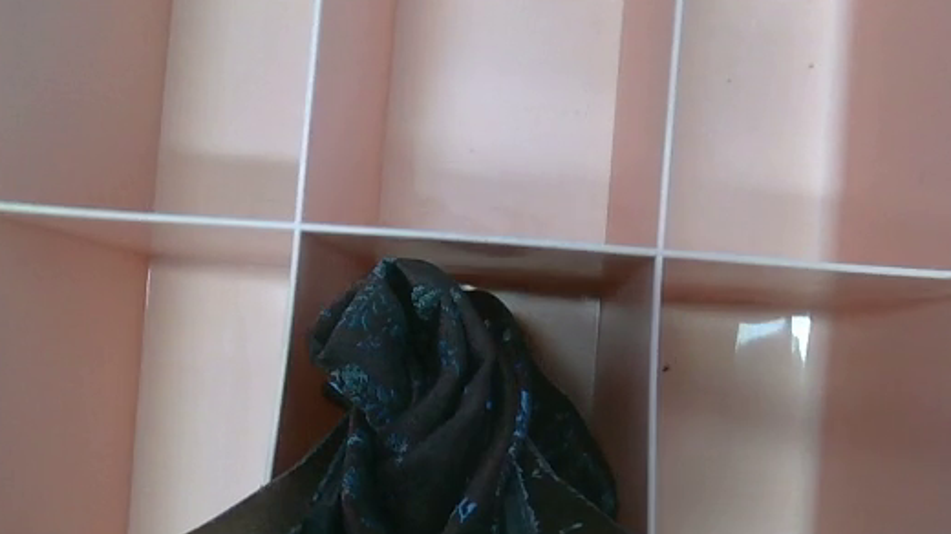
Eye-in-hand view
| range to the pink divided tray at 489,119 from gripper tips (m) | 0.08 |
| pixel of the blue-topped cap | No blue-topped cap in this image. |
